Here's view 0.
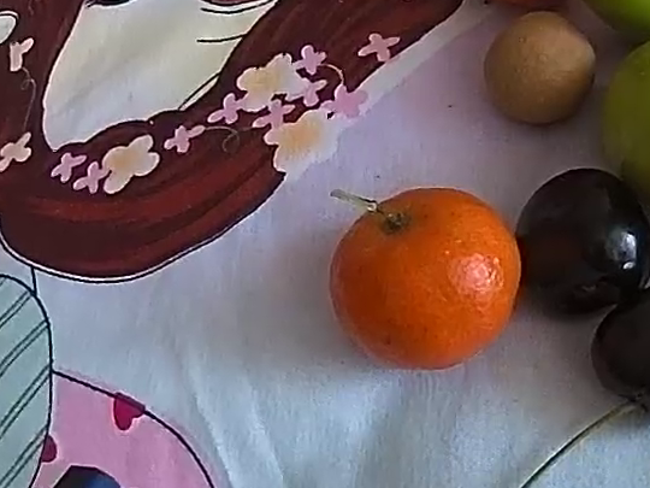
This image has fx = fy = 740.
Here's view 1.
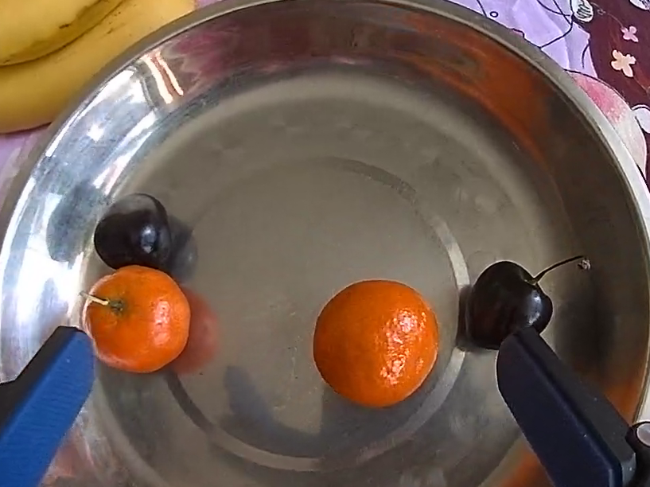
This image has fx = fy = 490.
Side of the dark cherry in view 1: right.
